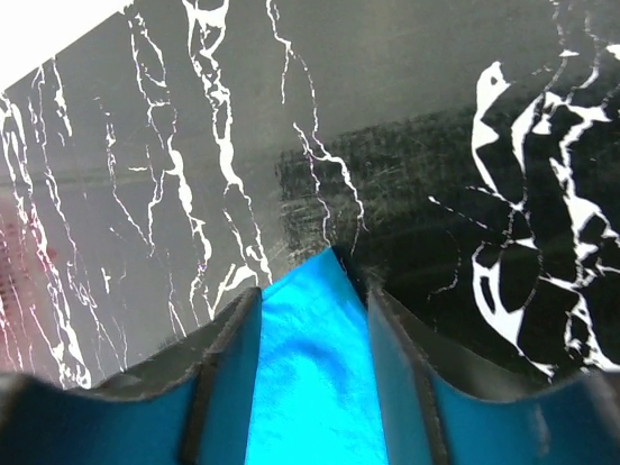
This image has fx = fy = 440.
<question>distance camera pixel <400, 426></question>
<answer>3.4 inches or so.</answer>
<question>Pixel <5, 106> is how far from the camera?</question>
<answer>Around 11.8 inches.</answer>
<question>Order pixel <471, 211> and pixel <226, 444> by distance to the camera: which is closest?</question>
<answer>Pixel <226, 444> is nearer the lens.</answer>
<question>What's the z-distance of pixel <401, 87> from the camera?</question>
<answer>Maybe 5.2 inches.</answer>
